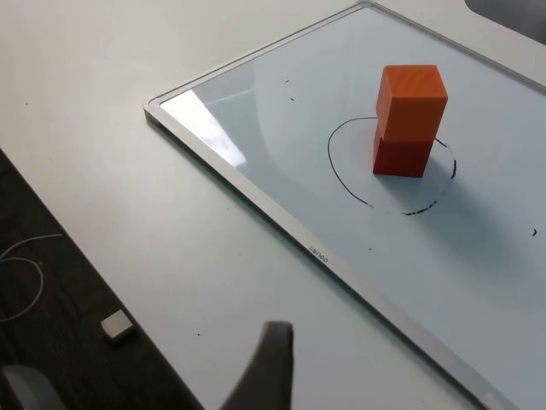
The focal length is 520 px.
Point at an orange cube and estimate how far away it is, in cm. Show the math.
Pixel: (412, 100)
Opposite edges: (412, 65), (412, 142)
Size in the image = 142 - 65 = 77 px
Real size ≈ 6.9 cm
Depth = focal length * real size / size in the image = 520 * 6.9 / 77 = 46.6 cm
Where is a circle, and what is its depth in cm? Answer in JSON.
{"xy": [404, 196], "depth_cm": 51.1}
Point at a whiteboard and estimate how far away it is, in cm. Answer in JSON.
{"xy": [440, 249], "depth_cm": 46.9}
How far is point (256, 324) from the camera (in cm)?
42.5
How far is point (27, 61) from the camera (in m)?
0.666
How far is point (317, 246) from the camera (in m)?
0.470
